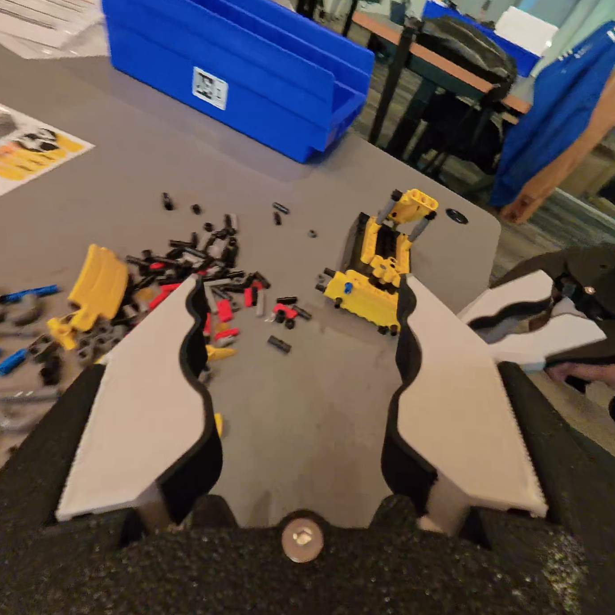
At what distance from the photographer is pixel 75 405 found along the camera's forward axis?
7.7cm

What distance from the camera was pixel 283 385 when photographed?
0.740ft

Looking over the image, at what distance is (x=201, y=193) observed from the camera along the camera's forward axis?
33.1 centimetres

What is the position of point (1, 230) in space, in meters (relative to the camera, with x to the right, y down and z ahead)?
(-0.198, -0.050, 0.231)

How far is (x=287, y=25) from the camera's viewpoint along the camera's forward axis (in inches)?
20.36

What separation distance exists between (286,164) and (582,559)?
0.43 m

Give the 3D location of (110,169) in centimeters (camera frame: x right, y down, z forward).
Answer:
(-17.0, -11.9, 30.8)

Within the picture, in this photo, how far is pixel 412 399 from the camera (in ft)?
0.26

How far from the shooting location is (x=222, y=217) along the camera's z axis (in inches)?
12.50

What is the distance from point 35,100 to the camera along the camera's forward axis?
0.34 m

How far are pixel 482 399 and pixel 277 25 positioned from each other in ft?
2.04

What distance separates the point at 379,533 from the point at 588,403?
6.452 ft

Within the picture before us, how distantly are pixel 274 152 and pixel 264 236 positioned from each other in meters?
0.17

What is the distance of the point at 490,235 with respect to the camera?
0.49 metres

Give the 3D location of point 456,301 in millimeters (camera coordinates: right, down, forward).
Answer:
(147, -6, 355)

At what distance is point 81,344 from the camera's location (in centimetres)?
19.2
